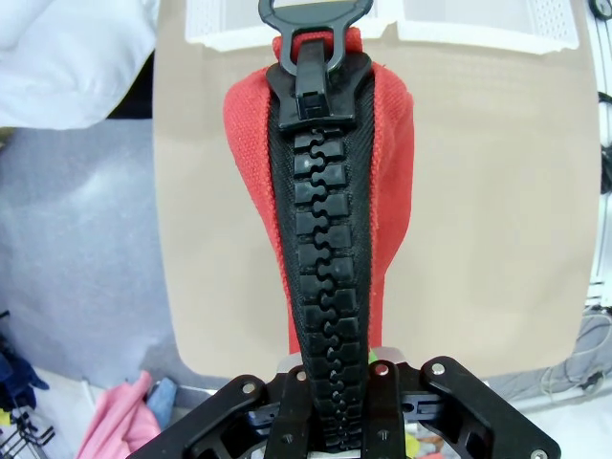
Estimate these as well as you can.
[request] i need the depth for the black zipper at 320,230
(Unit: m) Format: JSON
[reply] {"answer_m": 0.079}
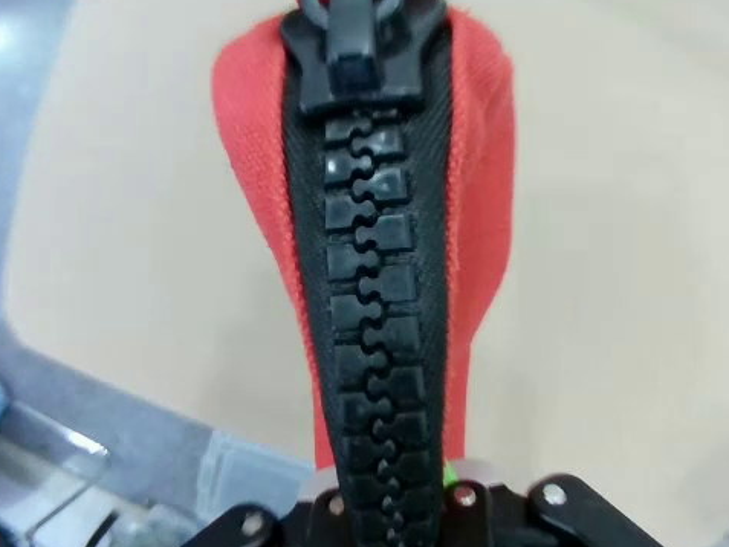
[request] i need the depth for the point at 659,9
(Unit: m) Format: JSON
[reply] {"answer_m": 0.285}
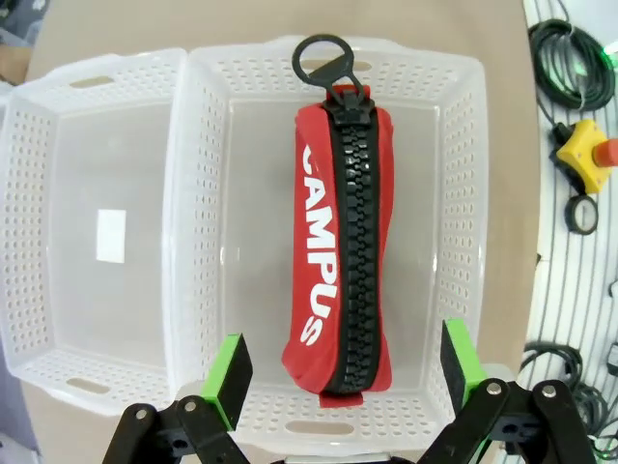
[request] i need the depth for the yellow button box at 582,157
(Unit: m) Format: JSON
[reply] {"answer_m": 0.351}
